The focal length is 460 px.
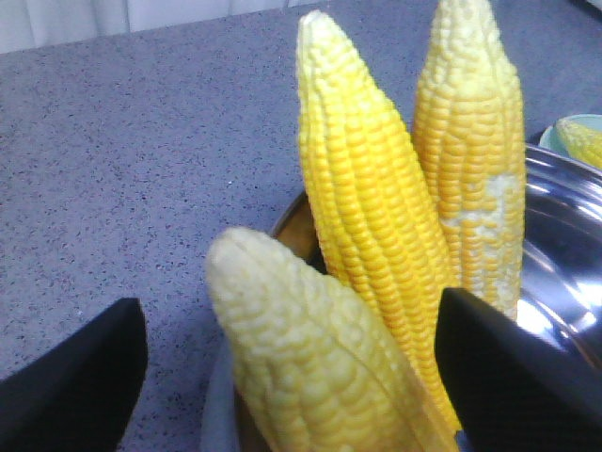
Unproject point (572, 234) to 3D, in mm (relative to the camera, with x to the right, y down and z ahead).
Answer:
(148, 15, 248)

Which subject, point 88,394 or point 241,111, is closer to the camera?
point 88,394

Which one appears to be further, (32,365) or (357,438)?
(357,438)

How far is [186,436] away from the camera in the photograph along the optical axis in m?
0.258

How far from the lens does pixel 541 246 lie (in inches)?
10.23

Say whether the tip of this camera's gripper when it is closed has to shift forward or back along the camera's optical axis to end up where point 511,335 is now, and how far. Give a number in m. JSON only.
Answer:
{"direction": "back", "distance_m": 0.028}

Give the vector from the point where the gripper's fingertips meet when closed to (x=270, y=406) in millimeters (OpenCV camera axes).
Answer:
(-5, 16, -13)

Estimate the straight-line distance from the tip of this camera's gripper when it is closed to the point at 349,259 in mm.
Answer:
55

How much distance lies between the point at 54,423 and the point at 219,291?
0.119 ft

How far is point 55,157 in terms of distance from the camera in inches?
13.86

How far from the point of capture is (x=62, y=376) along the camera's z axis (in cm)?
8.1

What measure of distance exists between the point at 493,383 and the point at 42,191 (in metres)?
0.326

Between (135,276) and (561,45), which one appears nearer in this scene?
(135,276)

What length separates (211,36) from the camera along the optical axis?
474mm

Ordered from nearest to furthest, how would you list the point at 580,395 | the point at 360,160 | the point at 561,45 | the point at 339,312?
the point at 580,395, the point at 339,312, the point at 360,160, the point at 561,45

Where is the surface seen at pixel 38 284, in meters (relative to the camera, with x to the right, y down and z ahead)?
(-0.158, 0.049, 0.293)

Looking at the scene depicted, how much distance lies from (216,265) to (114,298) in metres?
0.227

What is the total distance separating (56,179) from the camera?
341mm

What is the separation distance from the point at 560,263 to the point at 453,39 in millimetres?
159

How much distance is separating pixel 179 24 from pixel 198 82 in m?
0.089

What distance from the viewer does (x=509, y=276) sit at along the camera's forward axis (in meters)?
0.210

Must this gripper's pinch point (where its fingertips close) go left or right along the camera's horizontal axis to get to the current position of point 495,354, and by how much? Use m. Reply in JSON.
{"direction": "right", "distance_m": 0.040}

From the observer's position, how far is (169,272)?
0.313m

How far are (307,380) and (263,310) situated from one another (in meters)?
0.021

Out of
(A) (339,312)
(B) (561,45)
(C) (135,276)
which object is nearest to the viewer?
(A) (339,312)

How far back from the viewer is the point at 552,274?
264 millimetres

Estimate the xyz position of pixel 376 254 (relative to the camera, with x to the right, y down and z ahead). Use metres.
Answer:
(0.030, 0.017, 0.166)
